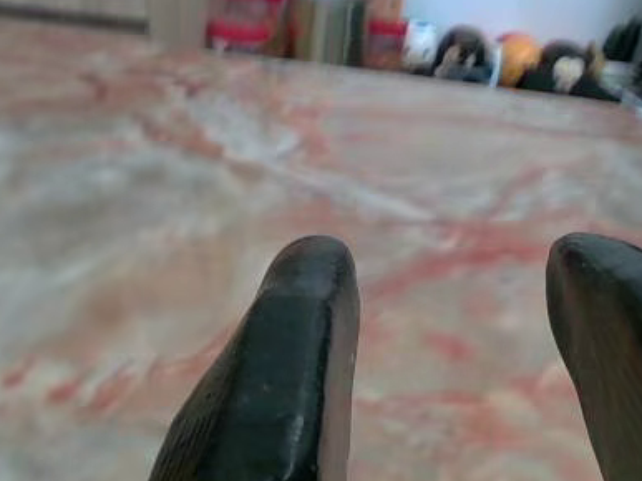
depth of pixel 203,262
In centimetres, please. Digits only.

39.3

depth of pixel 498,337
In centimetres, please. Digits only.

34.9

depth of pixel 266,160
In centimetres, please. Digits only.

53.5

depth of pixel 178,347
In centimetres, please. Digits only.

32.5

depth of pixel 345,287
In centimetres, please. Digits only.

8.5

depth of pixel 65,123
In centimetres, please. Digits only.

57.1

